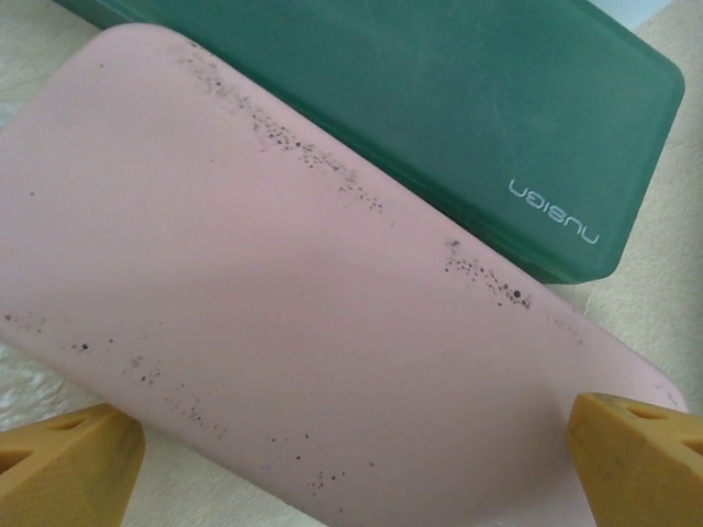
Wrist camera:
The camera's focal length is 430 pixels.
Does the dark green case at column 439, row 121 appear deeper in the image than the pink case at column 308, row 329? Answer yes or no. Yes.
Does the point at column 24, row 79 appear deeper in the image than the point at column 113, row 357? Answer yes or no. Yes.
Does the point at column 483, row 175 appear deeper in the image than the point at column 264, row 302? Answer yes or no. Yes.
Tell me the distance between the camera and the point at column 549, row 378. Reply in plain English. About 9.4 centimeters.
If I drew a straight line from the dark green case at column 439, row 121 to the pink case at column 308, row 329, how long would it be? Reply in plain English. ~6.0 centimeters
Check whether the distance from the camera to the point at column 320, row 183 exceeds 10 centimeters. Answer yes or no. No.
Measure the straight-line distance from the point at column 320, row 183 to the point at column 146, row 238. Reply in plain English. Close to 3.5 centimeters.
